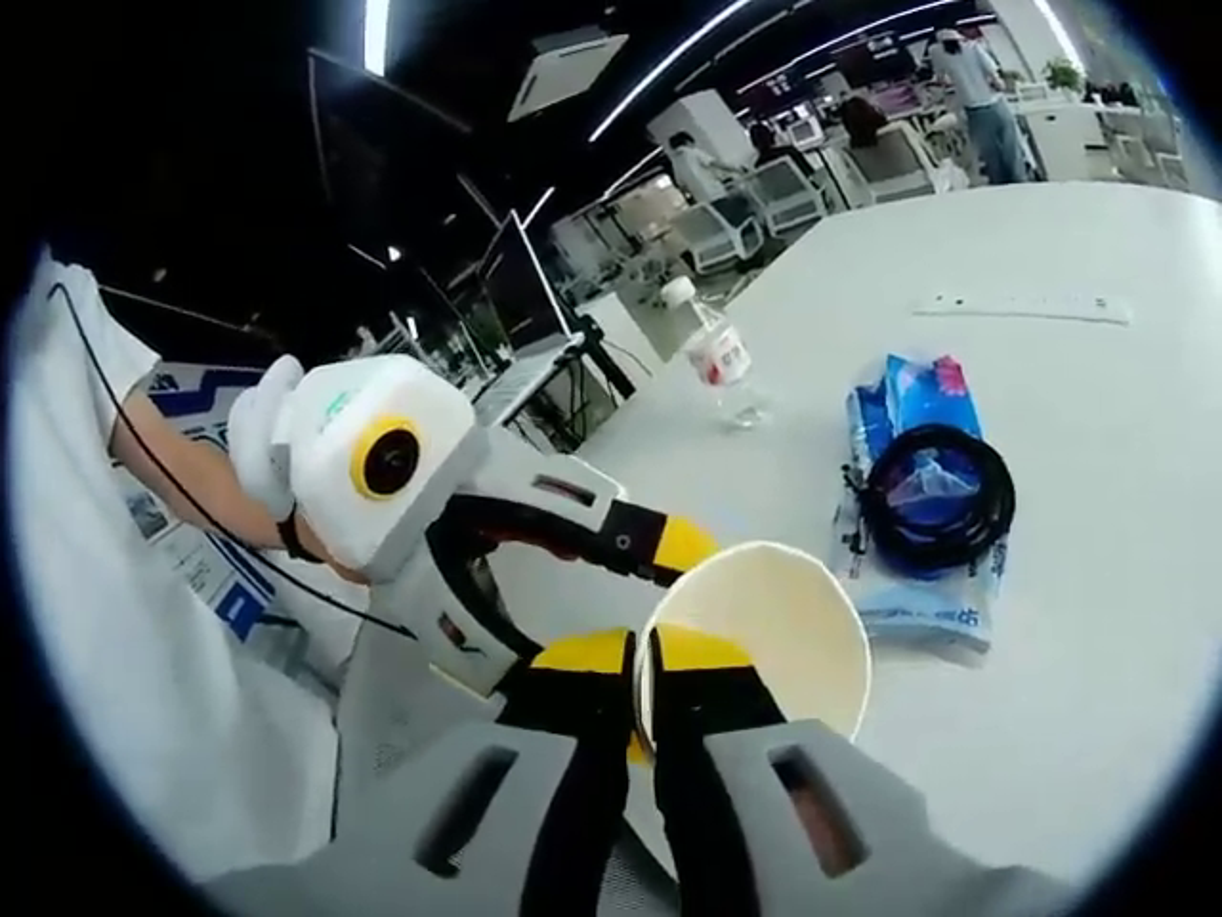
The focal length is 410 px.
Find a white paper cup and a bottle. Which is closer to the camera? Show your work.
White paper cup: at (766, 597), depth: about 10.9 cm
Bottle: at (718, 358), depth: about 38.6 cm
Compare the depths: 10.9 < 38.6
Closer: white paper cup
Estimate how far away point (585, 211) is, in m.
5.068
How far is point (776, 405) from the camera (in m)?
0.432
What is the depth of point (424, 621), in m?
0.121
